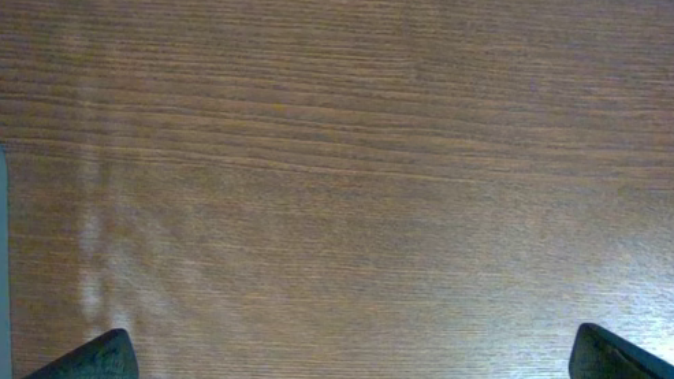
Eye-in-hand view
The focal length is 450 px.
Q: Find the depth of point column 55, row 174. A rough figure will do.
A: 25 cm
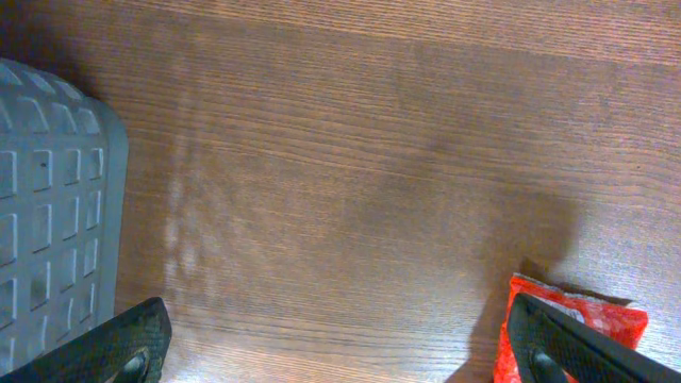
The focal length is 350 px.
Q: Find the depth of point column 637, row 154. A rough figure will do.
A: 26 cm
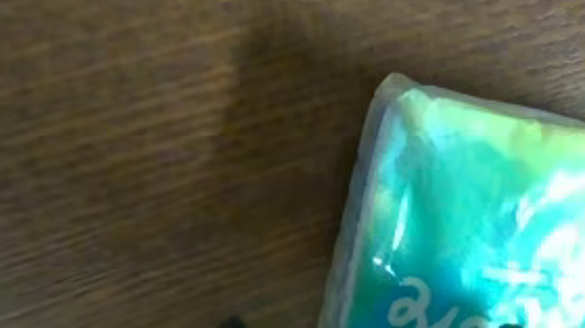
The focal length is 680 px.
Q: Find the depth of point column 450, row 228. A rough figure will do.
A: 10 cm
